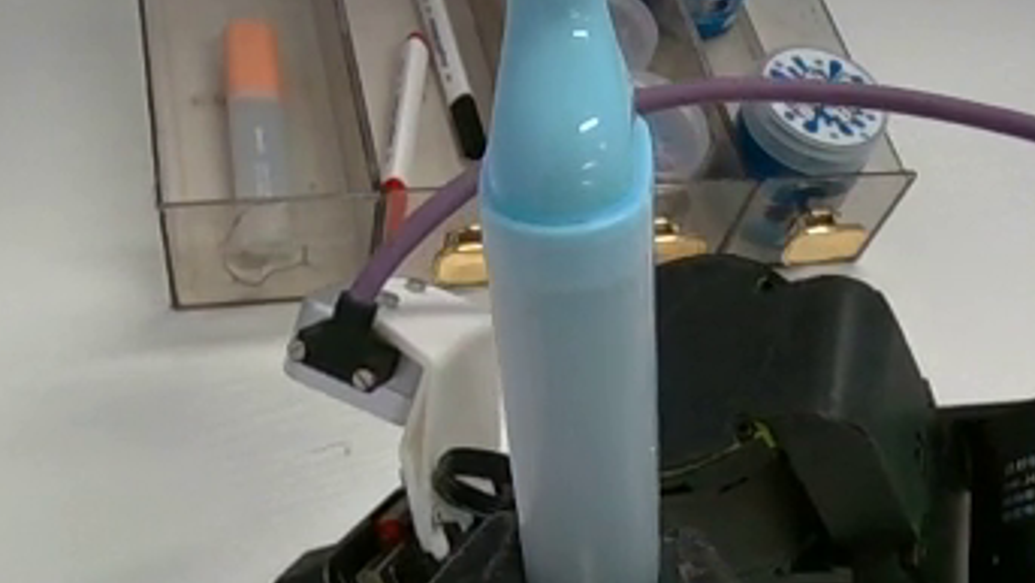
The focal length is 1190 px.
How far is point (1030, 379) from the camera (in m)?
0.573
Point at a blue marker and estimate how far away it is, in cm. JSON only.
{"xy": [568, 155], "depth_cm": 9.0}
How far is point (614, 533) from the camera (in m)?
0.116
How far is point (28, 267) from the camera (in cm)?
45.9
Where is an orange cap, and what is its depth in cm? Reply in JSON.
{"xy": [248, 37], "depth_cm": 52.4}
